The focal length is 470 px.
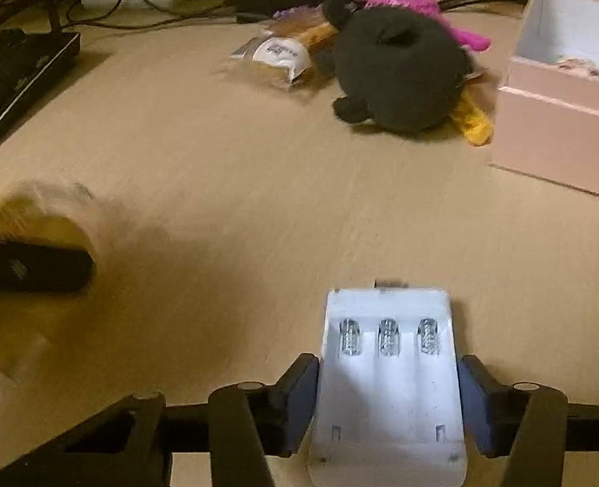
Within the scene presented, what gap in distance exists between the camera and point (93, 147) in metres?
0.306

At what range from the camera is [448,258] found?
0.684 feet

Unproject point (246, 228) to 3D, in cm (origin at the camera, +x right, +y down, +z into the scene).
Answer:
(-2.7, -0.8, 23.7)

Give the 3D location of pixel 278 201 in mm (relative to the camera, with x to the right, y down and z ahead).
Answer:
(-11, -22, 246)

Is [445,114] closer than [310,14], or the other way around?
[445,114]

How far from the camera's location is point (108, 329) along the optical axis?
20.7 cm

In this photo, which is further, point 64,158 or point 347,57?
point 64,158

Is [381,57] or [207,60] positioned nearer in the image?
[381,57]

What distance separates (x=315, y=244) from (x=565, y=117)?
0.140 m

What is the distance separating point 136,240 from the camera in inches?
9.50

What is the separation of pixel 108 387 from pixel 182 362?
0.037m

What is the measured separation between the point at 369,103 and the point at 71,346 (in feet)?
0.660

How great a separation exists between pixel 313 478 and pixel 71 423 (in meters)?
0.117

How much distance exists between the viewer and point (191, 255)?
0.751 feet

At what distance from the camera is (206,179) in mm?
265

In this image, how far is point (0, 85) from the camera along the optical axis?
33.8cm

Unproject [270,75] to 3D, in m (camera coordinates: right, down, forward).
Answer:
(-0.023, -0.113, 0.305)

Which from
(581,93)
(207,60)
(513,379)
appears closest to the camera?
(513,379)

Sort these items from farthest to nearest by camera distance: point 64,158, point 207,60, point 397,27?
point 207,60 > point 64,158 > point 397,27

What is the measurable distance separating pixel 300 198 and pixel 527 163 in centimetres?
12.5

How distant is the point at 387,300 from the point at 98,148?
0.241m

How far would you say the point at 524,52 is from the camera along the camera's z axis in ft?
0.771

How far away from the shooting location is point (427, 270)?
20.6cm
